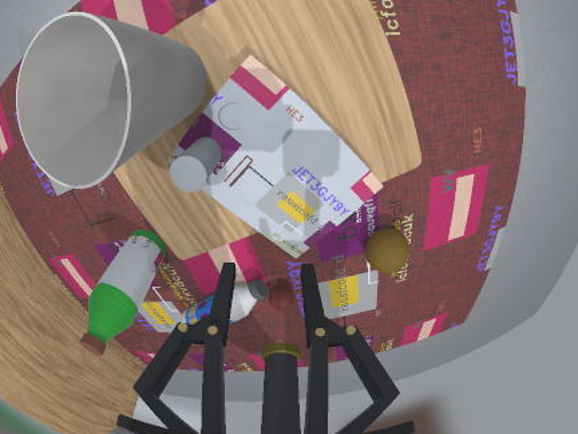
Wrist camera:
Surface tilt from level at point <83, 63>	88°
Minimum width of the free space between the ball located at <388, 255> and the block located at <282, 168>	6.1 cm
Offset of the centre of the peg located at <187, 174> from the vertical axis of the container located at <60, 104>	9.1 cm
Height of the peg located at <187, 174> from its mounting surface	5.7 cm
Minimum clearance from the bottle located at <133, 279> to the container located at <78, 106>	16.3 cm
